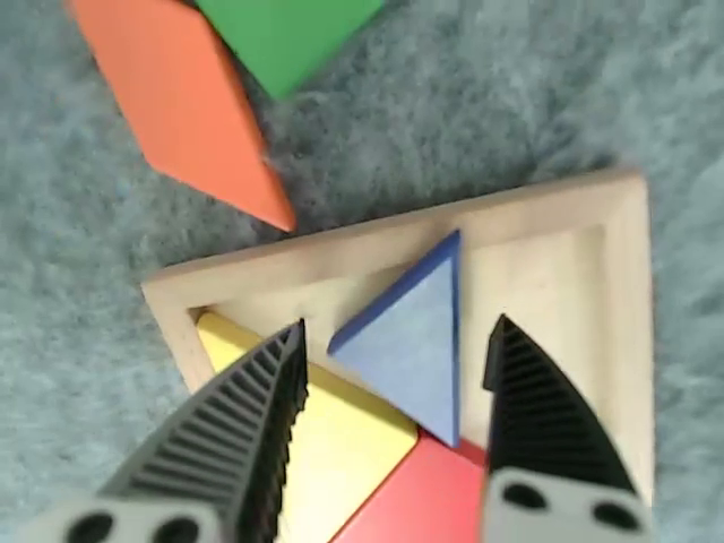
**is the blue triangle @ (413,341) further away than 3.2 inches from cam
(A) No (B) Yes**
(B) Yes

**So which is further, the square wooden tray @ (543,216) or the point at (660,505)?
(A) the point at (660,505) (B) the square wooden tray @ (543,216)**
(A) the point at (660,505)

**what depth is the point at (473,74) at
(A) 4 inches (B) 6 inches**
(A) 4 inches

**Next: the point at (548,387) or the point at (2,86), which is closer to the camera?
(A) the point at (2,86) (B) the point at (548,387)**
(B) the point at (548,387)

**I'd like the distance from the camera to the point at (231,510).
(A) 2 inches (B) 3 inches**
(B) 3 inches

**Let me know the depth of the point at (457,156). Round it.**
5 inches

